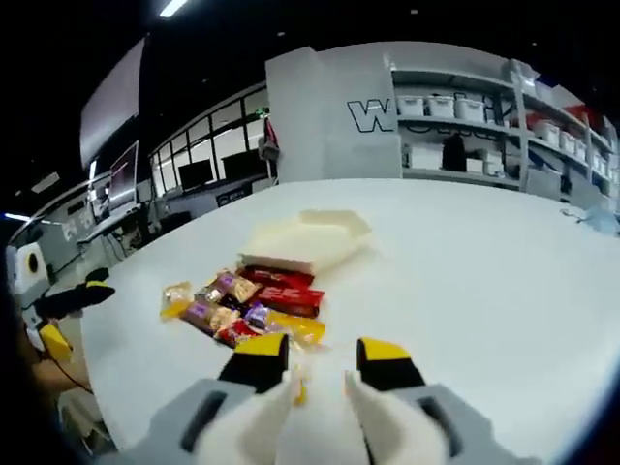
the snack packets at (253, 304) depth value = 7.9 inches
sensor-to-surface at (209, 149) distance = 142.6 inches
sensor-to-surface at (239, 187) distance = 88.8 inches
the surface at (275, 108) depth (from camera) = 90.1 inches
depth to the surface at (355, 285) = 9.2 inches
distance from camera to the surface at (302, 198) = 28.0 inches
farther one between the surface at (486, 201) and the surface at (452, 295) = the surface at (486, 201)
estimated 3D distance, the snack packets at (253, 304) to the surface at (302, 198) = 22.0 inches
